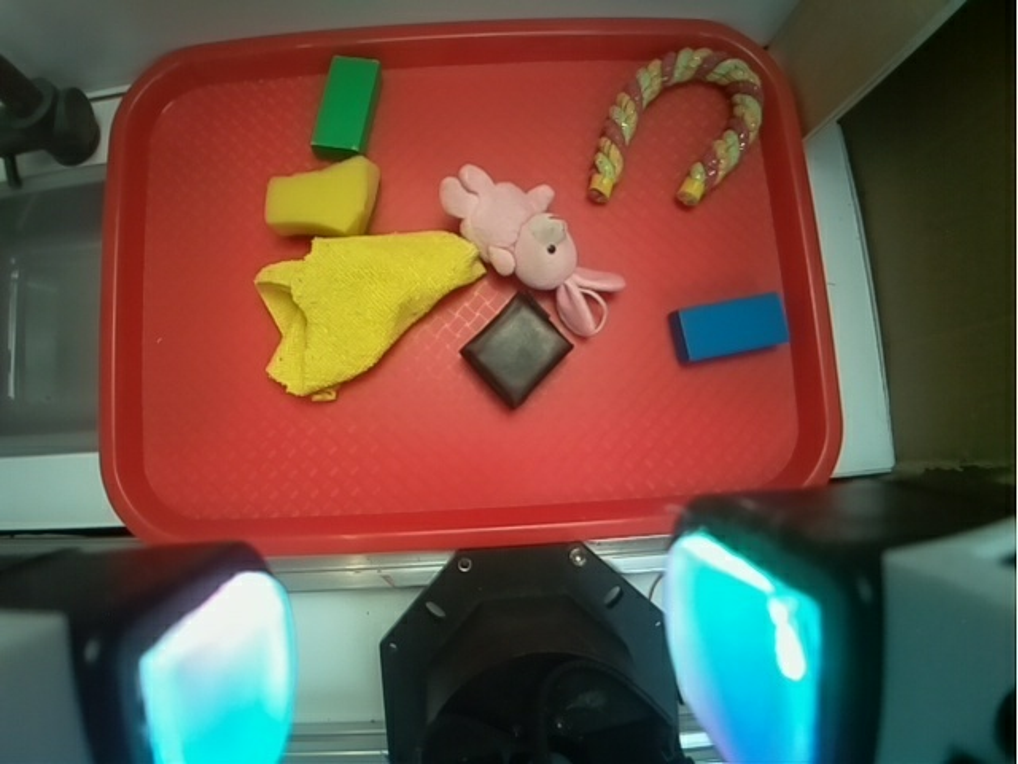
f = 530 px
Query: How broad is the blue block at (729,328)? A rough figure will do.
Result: 0.03 m
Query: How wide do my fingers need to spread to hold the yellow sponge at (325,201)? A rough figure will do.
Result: 0.04 m
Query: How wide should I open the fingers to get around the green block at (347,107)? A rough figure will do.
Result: 0.03 m
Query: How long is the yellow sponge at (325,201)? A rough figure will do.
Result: 0.06 m
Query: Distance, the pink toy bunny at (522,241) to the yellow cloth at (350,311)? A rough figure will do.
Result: 0.09 m
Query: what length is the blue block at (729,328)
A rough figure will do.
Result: 0.06 m
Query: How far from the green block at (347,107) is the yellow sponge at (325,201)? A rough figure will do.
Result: 0.06 m
